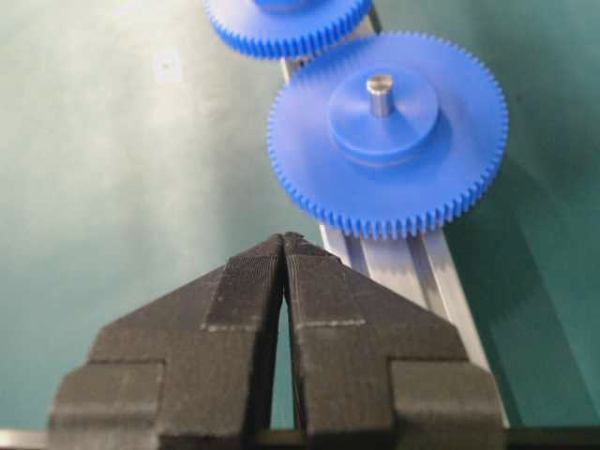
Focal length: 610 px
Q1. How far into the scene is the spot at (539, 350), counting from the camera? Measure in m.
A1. Approximately 0.290 m.

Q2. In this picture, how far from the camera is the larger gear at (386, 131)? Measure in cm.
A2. Estimated at 29.0 cm.

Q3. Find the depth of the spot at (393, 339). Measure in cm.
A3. I'd estimate 9.1 cm.

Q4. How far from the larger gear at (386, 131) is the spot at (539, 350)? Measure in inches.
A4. I'd say 5.0 in.

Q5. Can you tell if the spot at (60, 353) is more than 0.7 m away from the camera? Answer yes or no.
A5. no

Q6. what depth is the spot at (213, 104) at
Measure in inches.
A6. I'd say 15.7 in.

